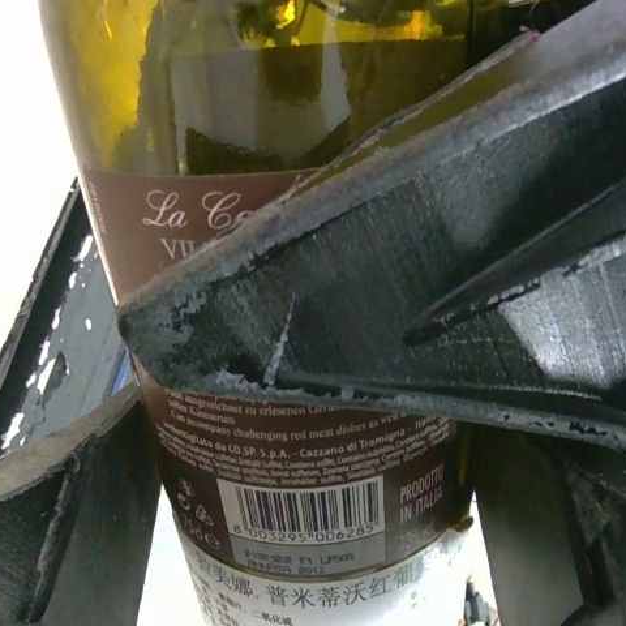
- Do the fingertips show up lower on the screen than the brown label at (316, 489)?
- no
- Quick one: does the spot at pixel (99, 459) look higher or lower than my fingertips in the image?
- lower
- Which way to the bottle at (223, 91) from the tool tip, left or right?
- left
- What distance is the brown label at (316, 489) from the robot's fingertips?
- 2.3 inches
